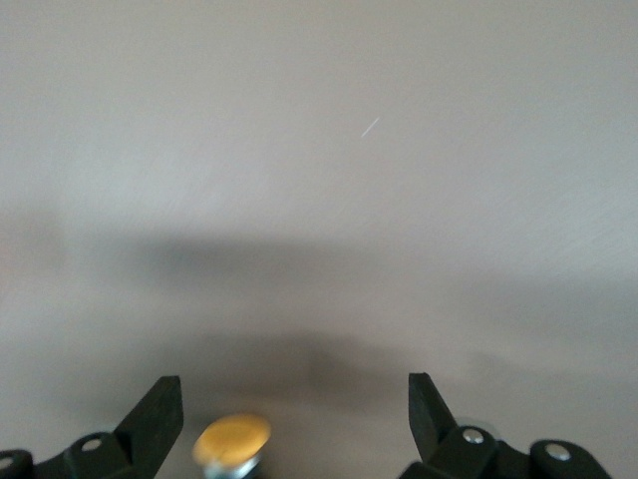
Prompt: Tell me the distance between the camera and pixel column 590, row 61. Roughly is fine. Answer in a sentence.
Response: That's 20 cm.

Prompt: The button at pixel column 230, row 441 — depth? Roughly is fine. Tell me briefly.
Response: About 22 cm.

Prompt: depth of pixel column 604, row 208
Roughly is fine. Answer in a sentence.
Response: I'd say 20 cm.

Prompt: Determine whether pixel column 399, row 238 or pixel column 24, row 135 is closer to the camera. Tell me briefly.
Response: Should be pixel column 399, row 238.

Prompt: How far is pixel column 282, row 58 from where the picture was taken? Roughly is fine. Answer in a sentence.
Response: That's 23 cm.

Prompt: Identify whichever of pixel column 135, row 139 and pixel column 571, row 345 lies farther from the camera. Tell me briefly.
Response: Pixel column 135, row 139, by depth.

